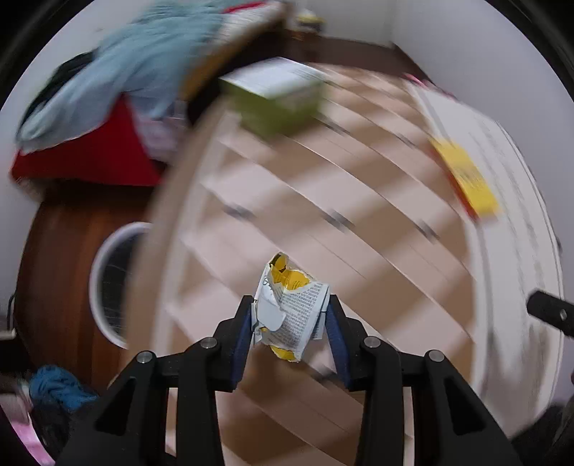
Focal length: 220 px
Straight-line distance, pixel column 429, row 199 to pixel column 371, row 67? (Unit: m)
approx 1.645m
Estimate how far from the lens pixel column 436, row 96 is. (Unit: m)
It's about 0.260m away.
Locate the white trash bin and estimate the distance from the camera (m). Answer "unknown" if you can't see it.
column 111, row 283, 0.363m
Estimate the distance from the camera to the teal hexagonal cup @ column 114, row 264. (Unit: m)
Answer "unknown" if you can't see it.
unknown
